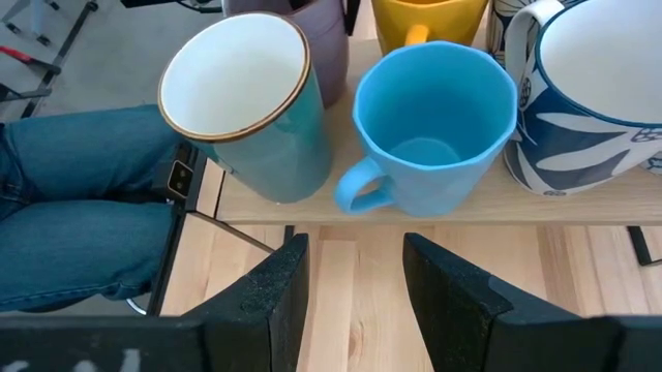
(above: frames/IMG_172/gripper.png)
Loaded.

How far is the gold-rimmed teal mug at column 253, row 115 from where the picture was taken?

about 19.1 cm

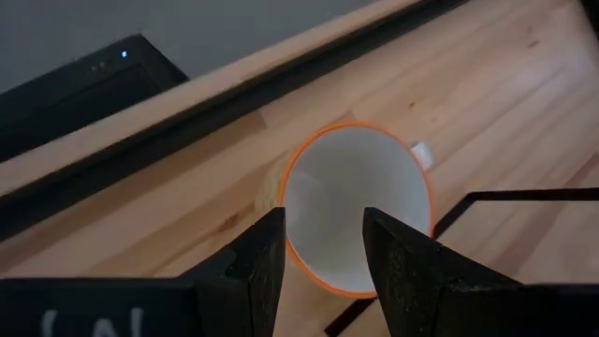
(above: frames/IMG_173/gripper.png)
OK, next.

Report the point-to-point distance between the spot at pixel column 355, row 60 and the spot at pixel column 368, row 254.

about 23.4 cm

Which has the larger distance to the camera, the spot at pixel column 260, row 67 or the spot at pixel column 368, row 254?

the spot at pixel column 260, row 67

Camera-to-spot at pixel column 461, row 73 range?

about 32.7 cm

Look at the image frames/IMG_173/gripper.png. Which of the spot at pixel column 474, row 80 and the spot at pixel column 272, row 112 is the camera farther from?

the spot at pixel column 474, row 80

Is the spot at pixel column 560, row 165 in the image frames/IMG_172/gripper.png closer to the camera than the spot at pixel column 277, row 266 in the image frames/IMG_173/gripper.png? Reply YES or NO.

NO

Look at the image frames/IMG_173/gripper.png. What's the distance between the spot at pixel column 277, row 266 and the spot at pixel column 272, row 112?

about 18.8 cm

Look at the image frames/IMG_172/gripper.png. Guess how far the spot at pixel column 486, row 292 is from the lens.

about 6.7 cm

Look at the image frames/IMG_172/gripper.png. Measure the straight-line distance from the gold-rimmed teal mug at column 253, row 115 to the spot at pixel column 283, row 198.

about 10.7 cm

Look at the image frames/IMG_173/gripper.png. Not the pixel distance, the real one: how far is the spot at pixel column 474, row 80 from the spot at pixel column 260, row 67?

about 24.3 cm

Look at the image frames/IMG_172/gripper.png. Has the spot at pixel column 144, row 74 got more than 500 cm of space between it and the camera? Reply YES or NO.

NO

